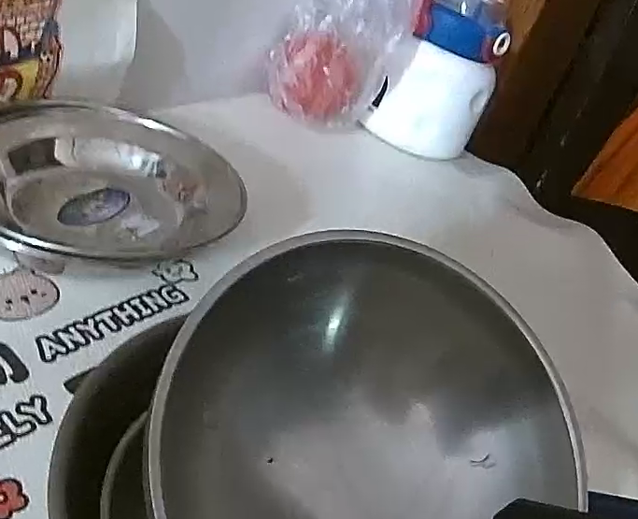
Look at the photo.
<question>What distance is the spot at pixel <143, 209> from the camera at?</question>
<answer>The spot at pixel <143, 209> sits about 38.4 centimetres away.</answer>
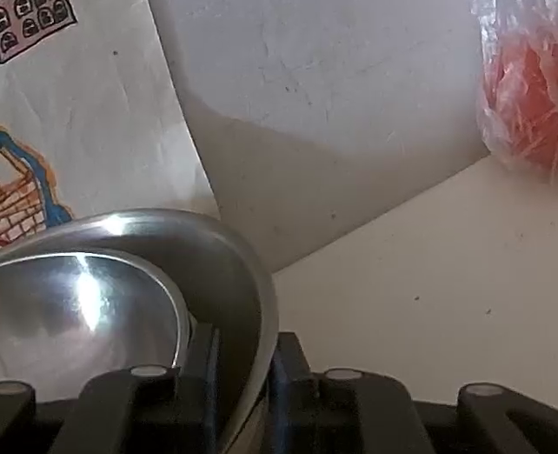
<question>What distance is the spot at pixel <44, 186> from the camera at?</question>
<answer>The spot at pixel <44, 186> sits about 26.1 centimetres away.</answer>
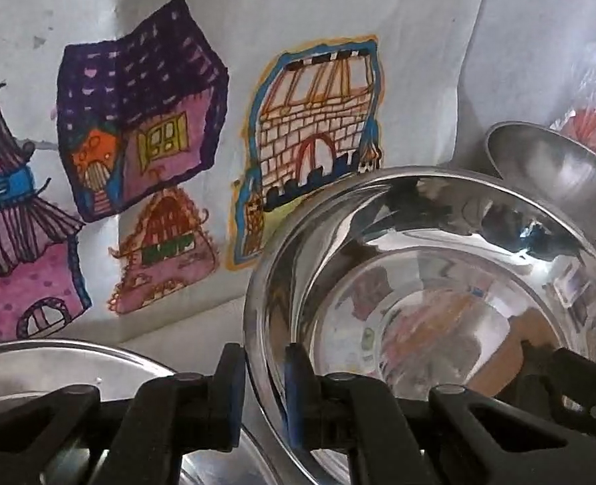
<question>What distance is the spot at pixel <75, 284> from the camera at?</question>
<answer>The spot at pixel <75, 284> sits about 17.7 centimetres away.</answer>
